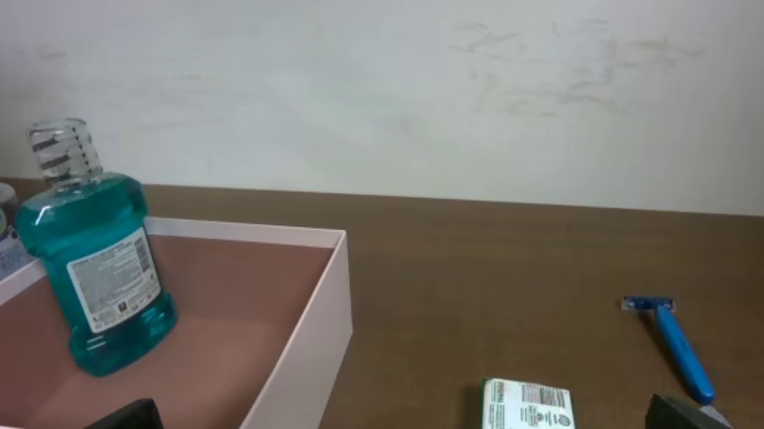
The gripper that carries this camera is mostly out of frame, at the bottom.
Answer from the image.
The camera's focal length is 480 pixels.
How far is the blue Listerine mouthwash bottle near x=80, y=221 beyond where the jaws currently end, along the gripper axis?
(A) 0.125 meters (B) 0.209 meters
(B) 0.209 meters
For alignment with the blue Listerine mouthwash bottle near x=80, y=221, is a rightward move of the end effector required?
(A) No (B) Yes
(A) No
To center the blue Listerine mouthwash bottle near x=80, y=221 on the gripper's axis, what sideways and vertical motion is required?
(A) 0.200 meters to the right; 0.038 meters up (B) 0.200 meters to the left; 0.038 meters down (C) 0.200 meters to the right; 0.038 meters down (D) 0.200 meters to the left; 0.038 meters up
(B) 0.200 meters to the left; 0.038 meters down
